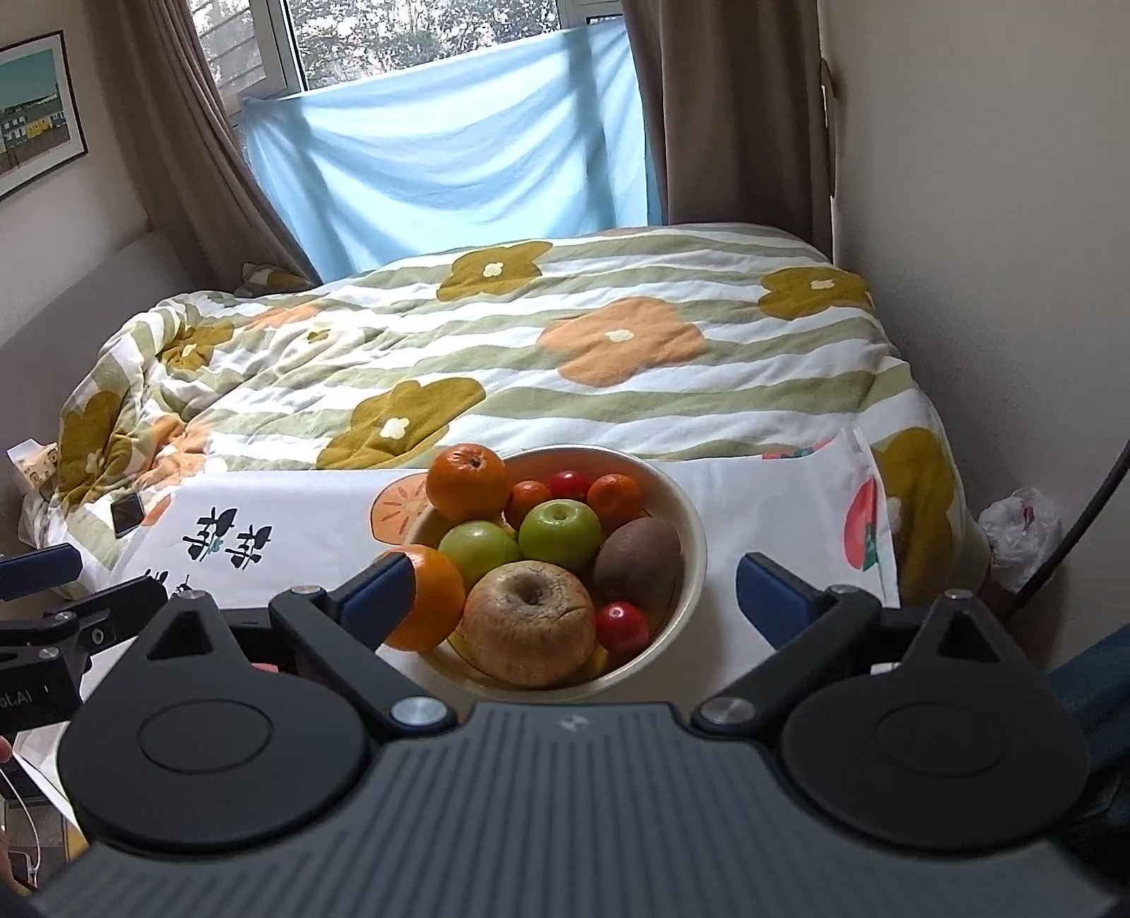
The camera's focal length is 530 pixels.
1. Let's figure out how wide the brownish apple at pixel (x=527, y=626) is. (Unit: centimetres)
7.2 centimetres
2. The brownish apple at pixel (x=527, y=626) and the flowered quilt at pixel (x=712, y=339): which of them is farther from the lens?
the flowered quilt
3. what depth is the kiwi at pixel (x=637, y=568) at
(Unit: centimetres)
30.5 centimetres
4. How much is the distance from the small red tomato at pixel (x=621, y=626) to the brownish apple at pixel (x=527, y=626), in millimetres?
56 millimetres
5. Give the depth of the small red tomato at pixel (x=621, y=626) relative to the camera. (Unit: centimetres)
27.7 centimetres
